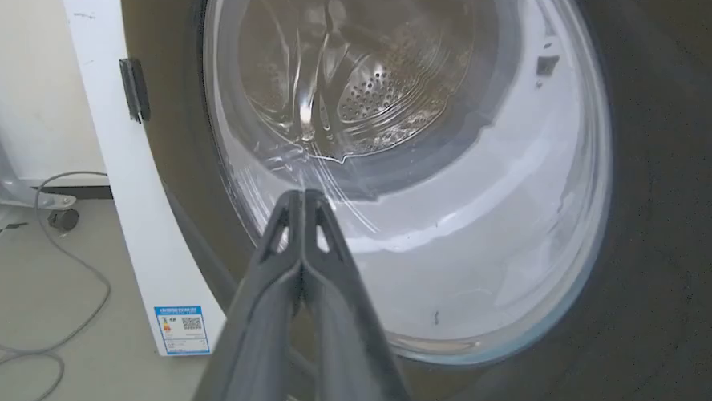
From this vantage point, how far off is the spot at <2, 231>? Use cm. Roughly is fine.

89

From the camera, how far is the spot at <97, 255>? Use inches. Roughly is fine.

33

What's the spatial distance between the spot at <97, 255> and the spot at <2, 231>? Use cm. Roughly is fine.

32

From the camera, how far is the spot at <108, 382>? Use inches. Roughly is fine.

23

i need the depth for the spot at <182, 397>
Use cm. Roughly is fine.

58

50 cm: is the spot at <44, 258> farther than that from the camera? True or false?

True.

